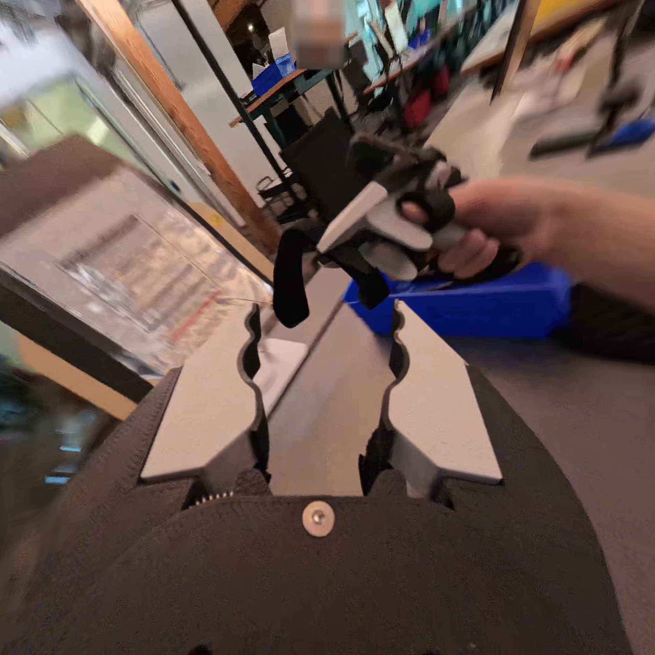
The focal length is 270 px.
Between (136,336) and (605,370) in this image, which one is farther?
(136,336)

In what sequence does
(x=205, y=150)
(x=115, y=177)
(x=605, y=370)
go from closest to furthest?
(x=605, y=370) < (x=115, y=177) < (x=205, y=150)

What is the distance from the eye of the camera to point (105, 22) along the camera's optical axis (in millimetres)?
2038

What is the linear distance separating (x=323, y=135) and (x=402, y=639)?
132.2cm

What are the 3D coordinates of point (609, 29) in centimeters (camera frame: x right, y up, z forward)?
(107.2, 113.3, 104.6)

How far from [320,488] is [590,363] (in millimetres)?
363

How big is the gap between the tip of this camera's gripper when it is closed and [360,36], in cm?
591.8

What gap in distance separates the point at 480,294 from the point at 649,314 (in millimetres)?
169

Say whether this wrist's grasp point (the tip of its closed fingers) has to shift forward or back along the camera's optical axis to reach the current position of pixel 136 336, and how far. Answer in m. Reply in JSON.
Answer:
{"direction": "forward", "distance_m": 0.245}

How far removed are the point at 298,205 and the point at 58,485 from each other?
3.05m

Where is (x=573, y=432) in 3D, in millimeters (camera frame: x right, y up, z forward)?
(251, -107, 280)

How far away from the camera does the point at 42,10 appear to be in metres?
2.11

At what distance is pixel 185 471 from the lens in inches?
2.43

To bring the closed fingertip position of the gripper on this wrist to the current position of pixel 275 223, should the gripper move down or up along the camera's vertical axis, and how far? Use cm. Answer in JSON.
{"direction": "up", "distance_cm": 157.5}

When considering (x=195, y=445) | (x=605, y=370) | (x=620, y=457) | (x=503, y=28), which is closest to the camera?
(x=195, y=445)

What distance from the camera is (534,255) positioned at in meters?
0.22

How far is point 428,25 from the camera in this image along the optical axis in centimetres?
409.8

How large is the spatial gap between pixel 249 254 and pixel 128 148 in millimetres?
4253

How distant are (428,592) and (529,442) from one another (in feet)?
0.14

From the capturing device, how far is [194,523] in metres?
0.05

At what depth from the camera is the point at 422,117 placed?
3.99 m

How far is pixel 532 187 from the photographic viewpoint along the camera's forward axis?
7.96 inches

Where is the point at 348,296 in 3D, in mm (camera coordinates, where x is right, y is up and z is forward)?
(36, 54, 475)

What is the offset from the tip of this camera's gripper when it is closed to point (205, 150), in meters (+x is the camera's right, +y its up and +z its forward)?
(-1.156, 1.660, 2.454)

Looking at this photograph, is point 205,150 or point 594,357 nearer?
point 594,357

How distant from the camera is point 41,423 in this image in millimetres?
3661

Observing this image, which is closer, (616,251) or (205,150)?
(616,251)
